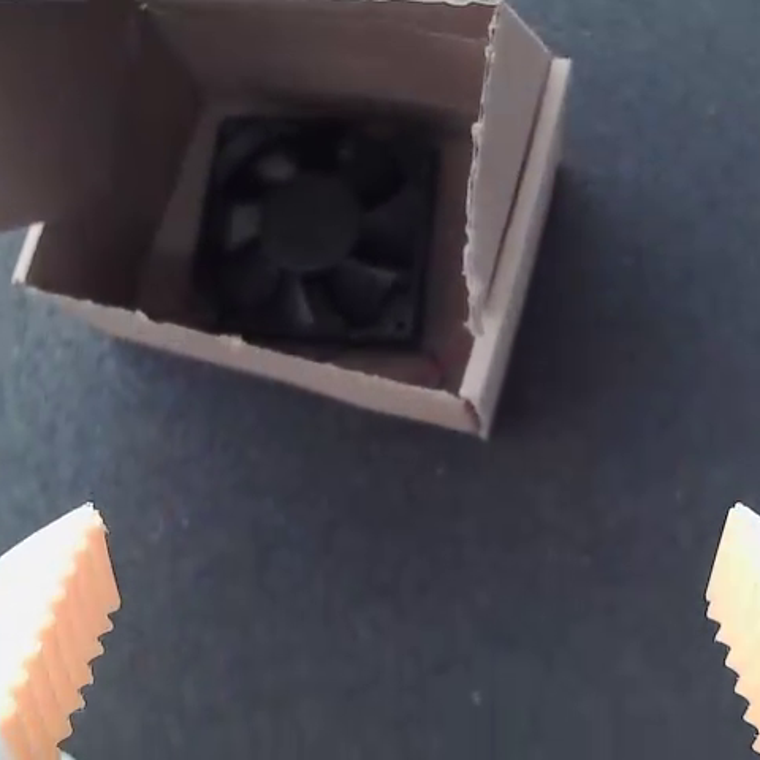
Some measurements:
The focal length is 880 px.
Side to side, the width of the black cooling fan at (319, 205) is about 9.4 cm.
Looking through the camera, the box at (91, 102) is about 28.9 cm away.
